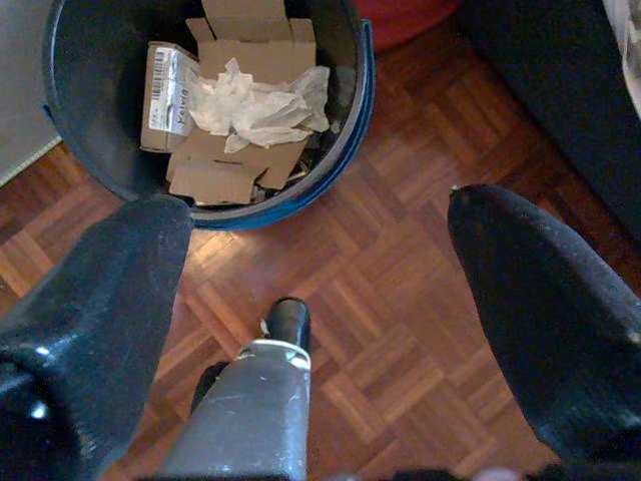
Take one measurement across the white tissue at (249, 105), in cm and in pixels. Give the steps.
True size ≈ 17.2 cm
Endpoints: (189, 104), (323, 107)
Apparent size = √((323 − 189)² + (107 − 104)²) = 134 px
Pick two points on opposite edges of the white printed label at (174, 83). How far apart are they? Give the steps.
True size ≈ 9.3 cm
Endpoints: (170, 131), (177, 51)
Apparent size = √((177 − 170)² + (131 − 51)²) = 80 px
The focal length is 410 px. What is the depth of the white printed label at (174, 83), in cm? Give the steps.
Distance = focal length × true size ÷ apparent size = 410 × 9.3 ÷ 80 = 47.7 cm
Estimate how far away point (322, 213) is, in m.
0.644
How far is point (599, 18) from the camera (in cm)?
44.2
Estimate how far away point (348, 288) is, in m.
0.644
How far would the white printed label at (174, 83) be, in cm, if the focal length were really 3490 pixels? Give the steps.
Distance = focal length × true size ÷ apparent size = 3490 × 9.3 ÷ 80 = 405.7 cm
